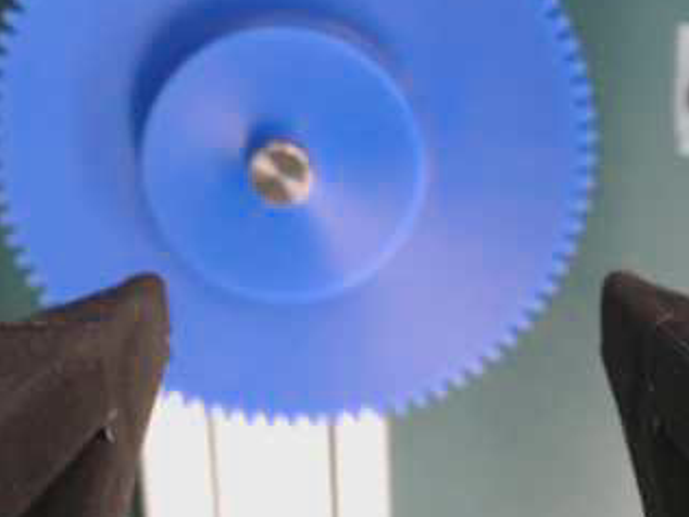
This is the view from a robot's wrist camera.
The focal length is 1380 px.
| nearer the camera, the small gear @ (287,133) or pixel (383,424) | The small gear @ (287,133) |
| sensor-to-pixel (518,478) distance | 385 mm |
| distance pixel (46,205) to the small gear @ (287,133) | 57 mm |
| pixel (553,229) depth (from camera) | 290 mm |
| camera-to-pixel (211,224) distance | 284 mm |
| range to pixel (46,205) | 297 mm |
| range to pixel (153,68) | 284 mm |
